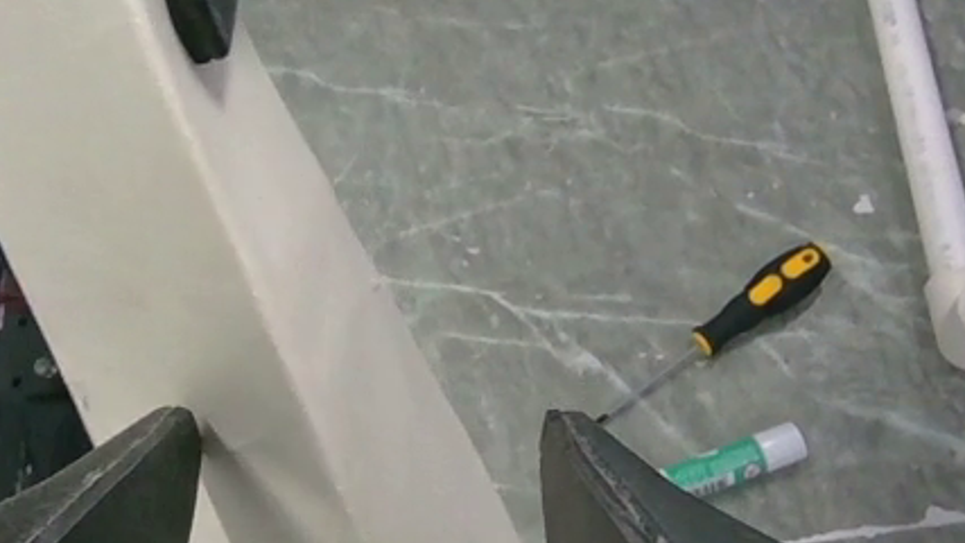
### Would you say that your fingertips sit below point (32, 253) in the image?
Yes.

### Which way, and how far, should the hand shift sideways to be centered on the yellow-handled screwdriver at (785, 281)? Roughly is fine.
Lining my fingers up with the yellow-handled screwdriver at (785, 281) takes a sideways move of 0.20 metres right.

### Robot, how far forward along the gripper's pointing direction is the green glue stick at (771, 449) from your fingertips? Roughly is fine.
The along-axis distance from the fingertips to the green glue stick at (771, 449) works out to 0.18 metres.

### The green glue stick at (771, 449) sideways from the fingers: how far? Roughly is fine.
For the fingers to line up with the green glue stick at (771, 449), the hand should shift 0.19 metres right.

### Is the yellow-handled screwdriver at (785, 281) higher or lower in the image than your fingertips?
In the image, the yellow-handled screwdriver at (785, 281) appears higher than the fingertips.

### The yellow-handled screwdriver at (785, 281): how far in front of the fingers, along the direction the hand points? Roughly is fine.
In the pointing direction, the distance still to close between the jaws and the yellow-handled screwdriver at (785, 281) is 0.26 metres.

